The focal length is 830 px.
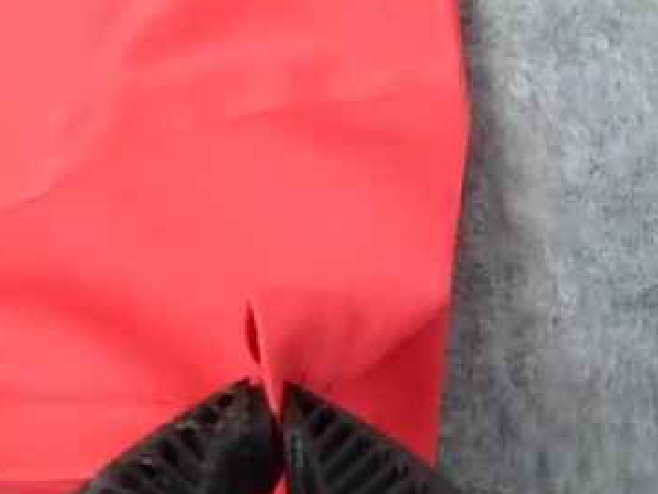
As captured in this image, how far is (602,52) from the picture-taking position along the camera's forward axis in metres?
0.227

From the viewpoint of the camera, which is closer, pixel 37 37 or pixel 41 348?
pixel 41 348

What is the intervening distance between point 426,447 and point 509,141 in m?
0.085

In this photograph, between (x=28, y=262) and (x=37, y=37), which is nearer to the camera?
(x=28, y=262)

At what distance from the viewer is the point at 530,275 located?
207 millimetres

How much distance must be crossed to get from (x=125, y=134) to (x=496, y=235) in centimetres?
9.5

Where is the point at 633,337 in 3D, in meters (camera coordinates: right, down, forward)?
(0.075, 0.022, 0.203)

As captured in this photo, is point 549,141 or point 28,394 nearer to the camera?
point 28,394

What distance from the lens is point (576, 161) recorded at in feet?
0.712

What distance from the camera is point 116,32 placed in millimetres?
209

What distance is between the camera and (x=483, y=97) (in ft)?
0.727

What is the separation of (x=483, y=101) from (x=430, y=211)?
2.15 inches

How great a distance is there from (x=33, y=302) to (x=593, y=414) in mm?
130

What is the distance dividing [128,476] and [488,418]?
0.367 ft

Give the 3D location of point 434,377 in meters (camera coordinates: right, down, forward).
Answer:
(0.023, 0.028, 0.179)

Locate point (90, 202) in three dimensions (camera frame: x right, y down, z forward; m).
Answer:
(-0.054, -0.010, 0.188)

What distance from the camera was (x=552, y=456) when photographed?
193 millimetres

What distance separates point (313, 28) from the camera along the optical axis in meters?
0.211

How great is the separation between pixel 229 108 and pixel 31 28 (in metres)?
0.055

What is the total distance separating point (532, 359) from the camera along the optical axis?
20.0cm

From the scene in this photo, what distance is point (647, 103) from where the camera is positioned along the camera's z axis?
223 millimetres
